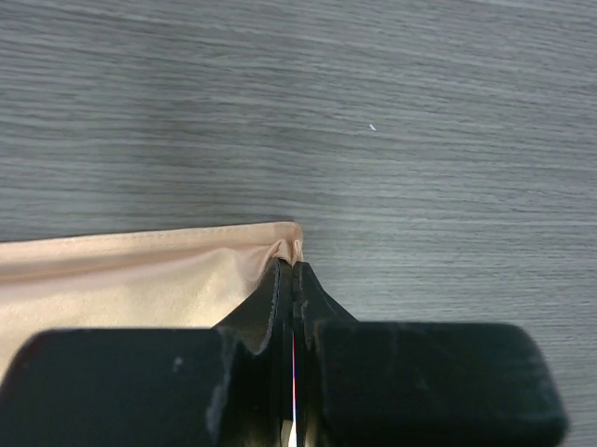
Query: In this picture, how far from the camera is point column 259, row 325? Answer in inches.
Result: 3.3 inches
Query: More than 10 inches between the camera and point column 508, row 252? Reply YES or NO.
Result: NO
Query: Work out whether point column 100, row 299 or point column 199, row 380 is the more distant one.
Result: Point column 100, row 299
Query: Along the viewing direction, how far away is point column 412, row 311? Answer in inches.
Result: 6.8 inches
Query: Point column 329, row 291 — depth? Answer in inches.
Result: 6.4 inches
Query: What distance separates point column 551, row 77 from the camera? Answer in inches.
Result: 6.3 inches
